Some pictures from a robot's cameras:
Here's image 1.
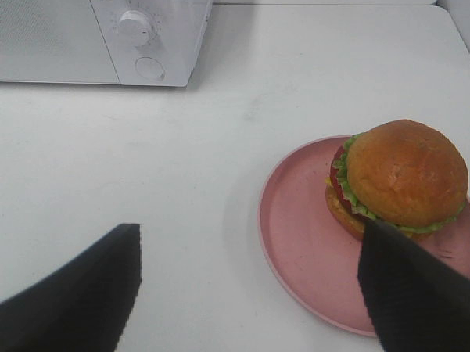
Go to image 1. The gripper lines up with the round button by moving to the left.
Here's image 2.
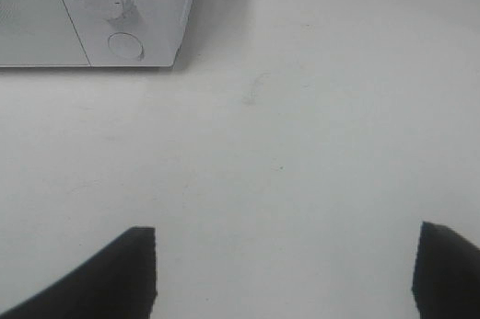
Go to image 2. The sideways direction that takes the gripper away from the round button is right.
